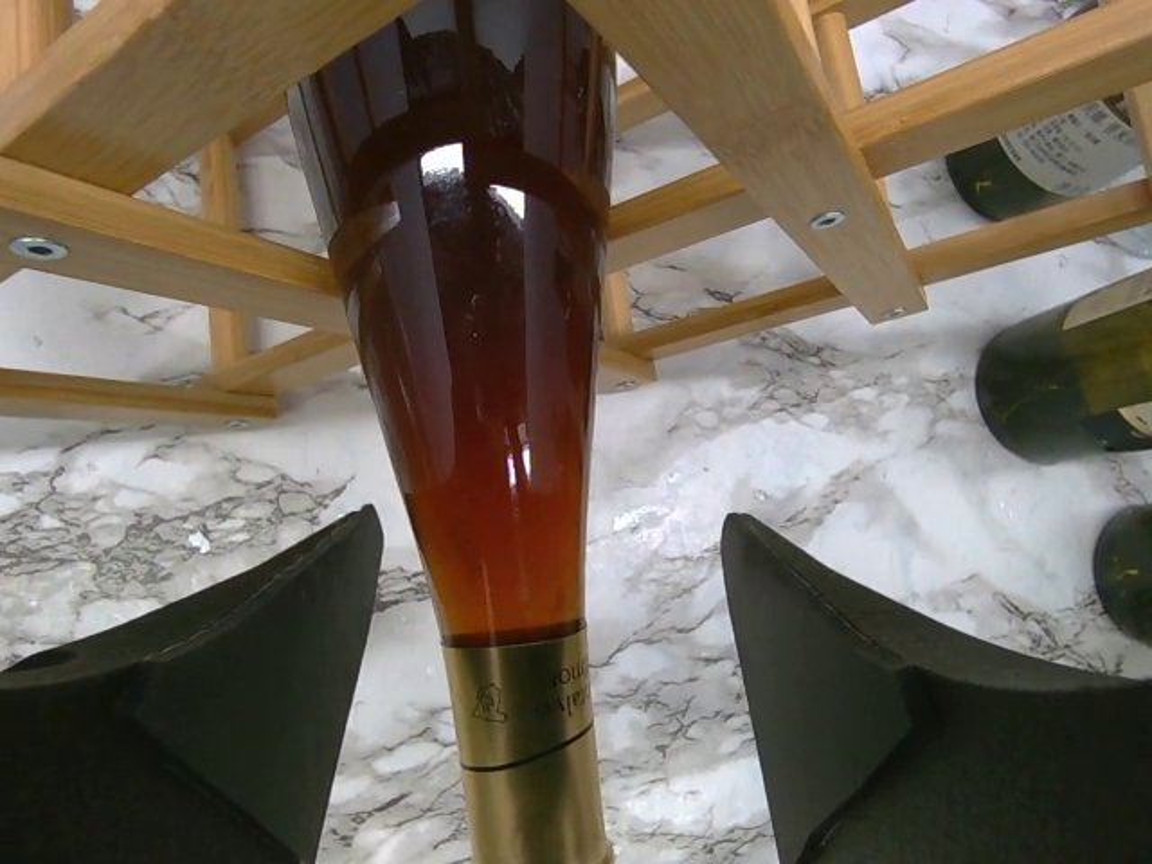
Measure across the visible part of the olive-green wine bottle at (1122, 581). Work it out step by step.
True span: about 5.8 cm
Edge pixels: (1122, 512), (1122, 630)
Span in pixels = 630 - 512 = 118 px
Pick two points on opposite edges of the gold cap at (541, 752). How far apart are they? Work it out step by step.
True span: about 2.6 cm
Edge pixels: (461, 762), (595, 747)
Span in pixels = sqrt((595 - 461)^2 + (762 - 747)^2) = 135 px
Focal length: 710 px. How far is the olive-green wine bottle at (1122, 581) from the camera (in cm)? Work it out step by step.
Depth = focal length * true span / span in pixels = 710 * 5.8 / 118 = 34.9 cm
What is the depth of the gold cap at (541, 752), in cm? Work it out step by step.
Depth = focal length * true span / span in pixels = 710 * 2.6 / 135 = 13.7 cm
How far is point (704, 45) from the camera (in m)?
0.09
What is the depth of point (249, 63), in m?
0.09
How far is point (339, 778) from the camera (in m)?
0.25
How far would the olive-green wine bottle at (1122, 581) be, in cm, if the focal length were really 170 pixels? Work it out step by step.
Depth = focal length * true span / span in pixels = 170 * 5.8 / 118 = 8.4 cm
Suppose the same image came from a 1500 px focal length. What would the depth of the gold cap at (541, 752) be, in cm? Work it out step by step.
Depth = focal length * true span / span in pixels = 1500 * 2.6 / 135 = 28.9 cm
